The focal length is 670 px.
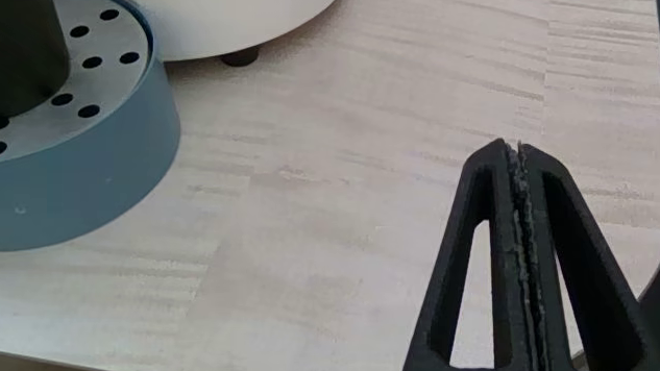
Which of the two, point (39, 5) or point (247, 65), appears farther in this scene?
point (247, 65)

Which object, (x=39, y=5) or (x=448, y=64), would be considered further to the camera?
(x=448, y=64)

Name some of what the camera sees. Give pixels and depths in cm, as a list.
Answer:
- drip tray [21,172]: 26.8 cm

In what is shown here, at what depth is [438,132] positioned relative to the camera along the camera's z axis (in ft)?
1.057

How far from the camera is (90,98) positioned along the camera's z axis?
0.286 metres

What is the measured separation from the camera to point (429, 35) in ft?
1.230

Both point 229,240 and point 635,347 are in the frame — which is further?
point 229,240

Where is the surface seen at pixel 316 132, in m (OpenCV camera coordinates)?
(-0.005, -0.025, 0.329)

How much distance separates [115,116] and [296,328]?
0.110 metres

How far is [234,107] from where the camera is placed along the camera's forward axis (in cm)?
34.5

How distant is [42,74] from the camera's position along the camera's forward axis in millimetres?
278

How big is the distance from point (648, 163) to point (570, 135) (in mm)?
39

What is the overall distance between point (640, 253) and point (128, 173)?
0.712 ft

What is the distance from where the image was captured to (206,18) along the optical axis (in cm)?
33.3

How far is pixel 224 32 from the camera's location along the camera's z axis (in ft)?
1.121

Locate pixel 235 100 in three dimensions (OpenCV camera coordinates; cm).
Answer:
(-4.6, -4.3, 34.9)

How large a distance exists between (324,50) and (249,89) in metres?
0.048

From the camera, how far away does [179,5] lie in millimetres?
326
